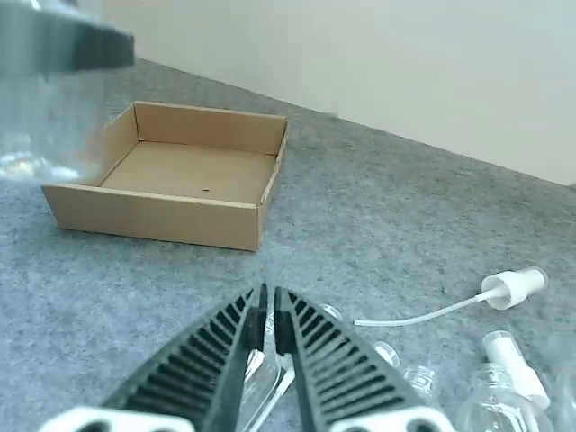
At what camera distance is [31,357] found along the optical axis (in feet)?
0.724

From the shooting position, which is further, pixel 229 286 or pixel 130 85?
pixel 130 85

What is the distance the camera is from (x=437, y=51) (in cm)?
40.0

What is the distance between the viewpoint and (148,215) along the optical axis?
0.282m

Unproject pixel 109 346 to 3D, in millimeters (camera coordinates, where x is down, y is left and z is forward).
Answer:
(73, 107, 230)

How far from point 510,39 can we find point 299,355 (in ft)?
1.240

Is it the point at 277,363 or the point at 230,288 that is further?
the point at 230,288

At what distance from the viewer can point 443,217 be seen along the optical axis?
0.346m

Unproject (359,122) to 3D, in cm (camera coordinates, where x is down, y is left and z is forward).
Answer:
(-11.2, -7.3, 48.4)

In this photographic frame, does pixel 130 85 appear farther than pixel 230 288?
Yes

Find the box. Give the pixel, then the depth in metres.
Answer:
(161, 217), 0.282 metres

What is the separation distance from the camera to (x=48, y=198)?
0.928ft

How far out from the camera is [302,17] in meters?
0.456

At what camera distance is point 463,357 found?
23.7 centimetres

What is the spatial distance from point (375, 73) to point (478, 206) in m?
0.186

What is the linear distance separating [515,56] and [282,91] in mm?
266

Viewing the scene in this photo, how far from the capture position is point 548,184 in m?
0.398

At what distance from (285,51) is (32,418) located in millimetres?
433
